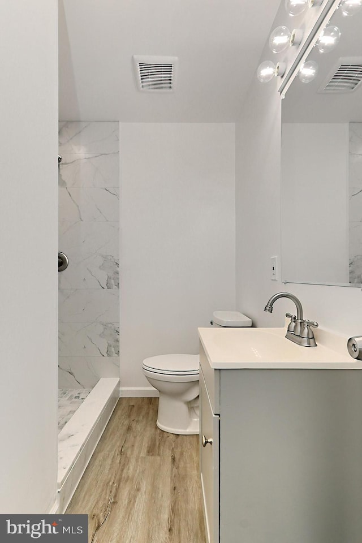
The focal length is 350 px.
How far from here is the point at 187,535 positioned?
138cm

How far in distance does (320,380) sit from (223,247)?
7.26 ft

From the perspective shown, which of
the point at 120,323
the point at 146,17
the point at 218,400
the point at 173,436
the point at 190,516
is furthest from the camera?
the point at 120,323

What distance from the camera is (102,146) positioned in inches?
123

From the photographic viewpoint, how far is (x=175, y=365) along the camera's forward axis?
7.66ft

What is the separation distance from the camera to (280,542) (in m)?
0.97

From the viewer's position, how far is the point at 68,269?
309 centimetres

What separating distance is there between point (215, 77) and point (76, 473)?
256 centimetres

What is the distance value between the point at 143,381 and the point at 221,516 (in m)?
2.18

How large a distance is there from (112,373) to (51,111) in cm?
231

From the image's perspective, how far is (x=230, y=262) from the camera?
313 centimetres

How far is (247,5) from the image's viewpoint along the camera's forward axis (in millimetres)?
1784

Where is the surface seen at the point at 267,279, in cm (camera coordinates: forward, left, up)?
(211, -52, -5)

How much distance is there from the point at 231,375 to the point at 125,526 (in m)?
0.94

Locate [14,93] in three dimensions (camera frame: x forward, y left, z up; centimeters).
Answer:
(101, 48, 51)

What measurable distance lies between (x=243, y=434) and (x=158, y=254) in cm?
227

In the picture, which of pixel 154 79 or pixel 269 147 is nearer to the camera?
pixel 269 147

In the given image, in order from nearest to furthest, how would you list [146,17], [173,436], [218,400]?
[218,400] → [146,17] → [173,436]

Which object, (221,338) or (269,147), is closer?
(221,338)

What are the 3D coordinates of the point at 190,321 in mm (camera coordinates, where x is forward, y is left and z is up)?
(3121, -88, -446)

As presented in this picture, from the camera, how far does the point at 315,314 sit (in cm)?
142

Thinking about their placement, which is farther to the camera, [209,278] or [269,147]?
[209,278]

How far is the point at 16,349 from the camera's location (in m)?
1.02
